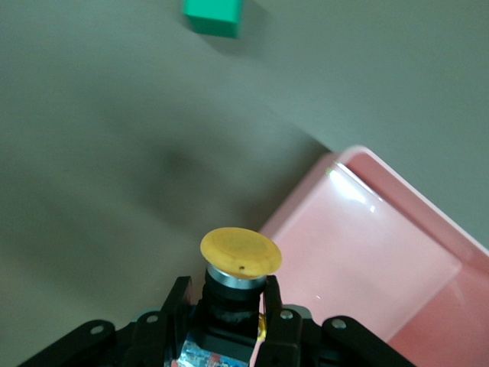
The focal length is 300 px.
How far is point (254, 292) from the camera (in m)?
0.14
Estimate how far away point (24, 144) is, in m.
0.35
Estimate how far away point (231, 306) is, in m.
0.14
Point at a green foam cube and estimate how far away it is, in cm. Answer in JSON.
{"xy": [214, 16], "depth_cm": 27.7}
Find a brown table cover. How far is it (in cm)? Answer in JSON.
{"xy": [99, 137], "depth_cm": 35.0}
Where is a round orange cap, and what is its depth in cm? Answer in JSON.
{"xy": [240, 253], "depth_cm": 13.9}
